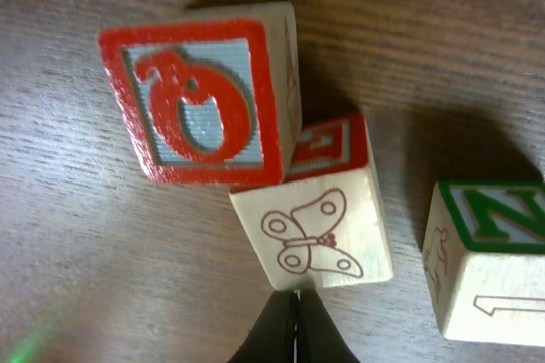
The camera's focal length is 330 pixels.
Input: Which direction, left or right from the camera's perspective, does the butterfly block near (311, 217) travel if someone pushes it directly toward the beige block near (515, 296)?
Output: Right
Input: Answer false or true: the beige block near (515, 296) is to the left of the butterfly block near (311, 217).
Output: False
Input: Sliding a ruler held flat across the picture from its top edge downward, which of the butterfly block near (311, 217) or the beige block near (515, 296) does the ruler reach first?
Output: The butterfly block
